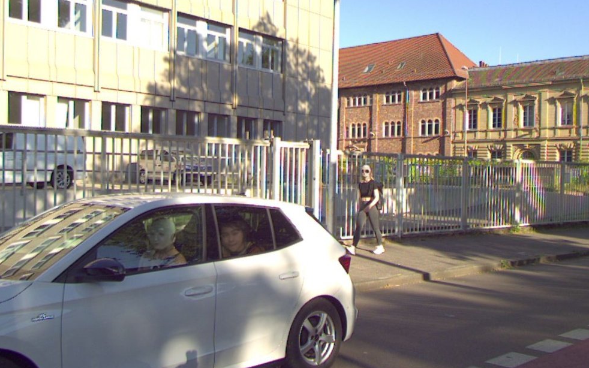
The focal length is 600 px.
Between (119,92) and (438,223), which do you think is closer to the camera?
(438,223)

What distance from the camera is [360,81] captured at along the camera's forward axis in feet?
227

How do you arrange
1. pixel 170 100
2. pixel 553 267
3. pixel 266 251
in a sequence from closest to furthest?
1. pixel 266 251
2. pixel 553 267
3. pixel 170 100

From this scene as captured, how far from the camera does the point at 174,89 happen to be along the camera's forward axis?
32.4 m

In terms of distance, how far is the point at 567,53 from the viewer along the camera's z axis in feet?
195

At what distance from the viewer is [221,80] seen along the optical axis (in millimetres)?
35335

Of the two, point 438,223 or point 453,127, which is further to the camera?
point 453,127

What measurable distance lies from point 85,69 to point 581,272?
24446 millimetres

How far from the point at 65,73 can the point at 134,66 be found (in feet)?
13.2

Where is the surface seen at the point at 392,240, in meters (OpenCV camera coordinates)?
(2.11, 1.17, 13.12)

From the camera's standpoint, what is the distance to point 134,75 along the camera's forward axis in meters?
30.7

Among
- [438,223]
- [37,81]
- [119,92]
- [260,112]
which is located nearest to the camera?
[438,223]

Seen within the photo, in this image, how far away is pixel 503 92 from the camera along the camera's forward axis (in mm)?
58957

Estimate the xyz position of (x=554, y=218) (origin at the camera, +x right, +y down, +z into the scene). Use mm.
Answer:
(7688, 984, 18256)

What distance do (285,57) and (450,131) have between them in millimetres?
28585

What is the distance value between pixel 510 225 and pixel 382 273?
8.37 meters

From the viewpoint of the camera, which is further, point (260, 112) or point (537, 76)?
point (537, 76)

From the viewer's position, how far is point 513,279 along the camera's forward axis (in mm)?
9551

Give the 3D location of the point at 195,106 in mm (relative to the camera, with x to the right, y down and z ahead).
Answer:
(-5687, -4234, 33730)

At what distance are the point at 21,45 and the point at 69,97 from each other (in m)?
3.20

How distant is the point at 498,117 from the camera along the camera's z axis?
2343 inches

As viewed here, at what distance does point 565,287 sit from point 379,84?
60.7m

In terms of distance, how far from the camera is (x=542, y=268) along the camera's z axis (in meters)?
10.7
